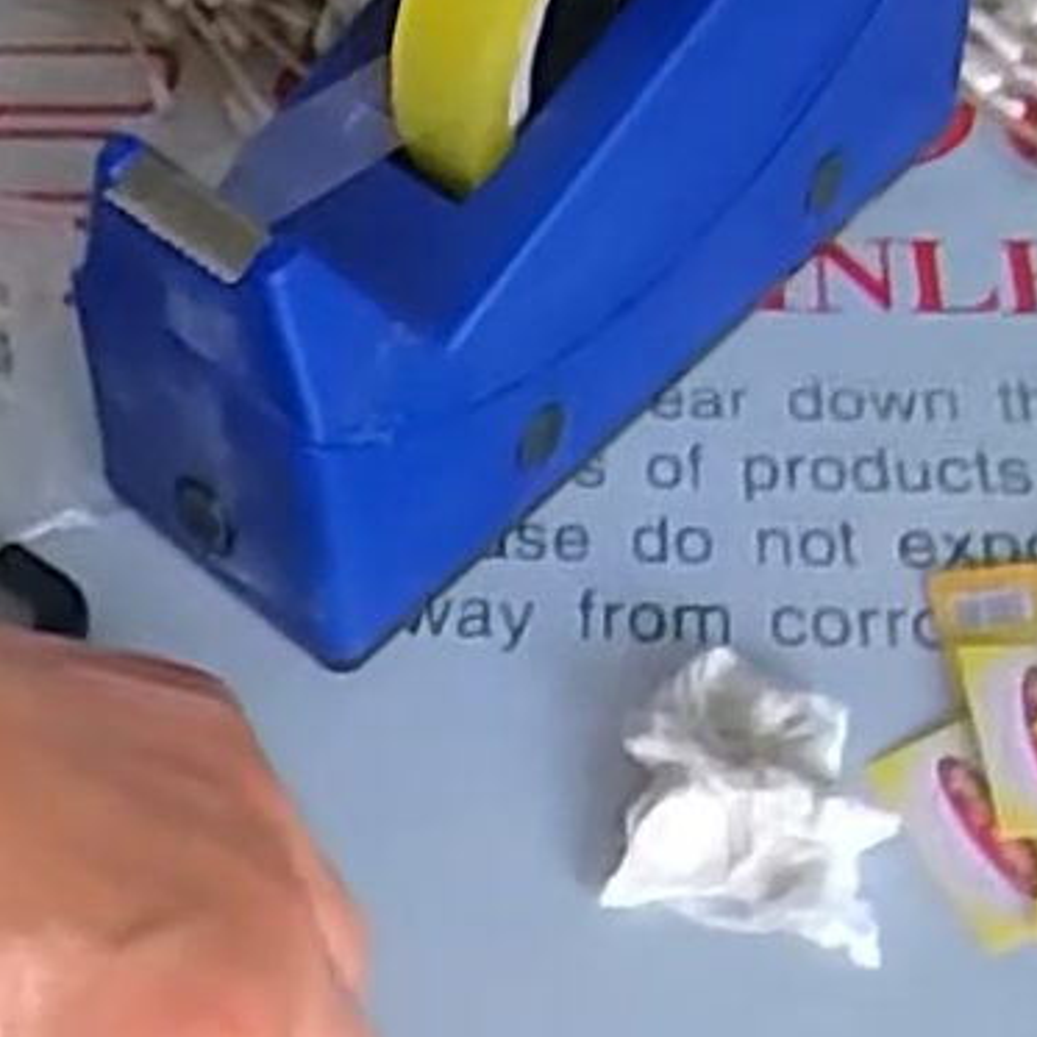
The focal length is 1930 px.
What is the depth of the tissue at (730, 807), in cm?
33.8
